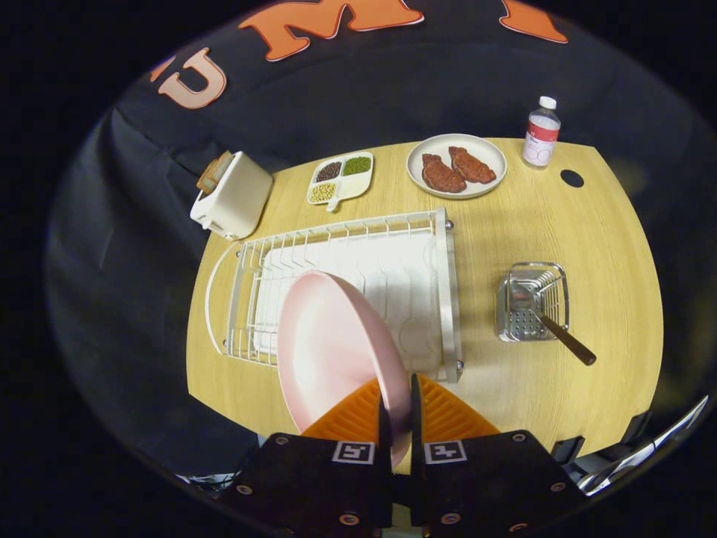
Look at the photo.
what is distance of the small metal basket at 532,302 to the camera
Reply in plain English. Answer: The small metal basket at 532,302 sits about 256 mm away.
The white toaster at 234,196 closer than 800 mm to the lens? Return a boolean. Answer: True
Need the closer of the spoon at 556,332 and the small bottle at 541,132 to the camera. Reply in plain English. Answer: The spoon is in front.
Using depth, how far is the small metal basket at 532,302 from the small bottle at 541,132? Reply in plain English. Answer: Close to 334 mm.
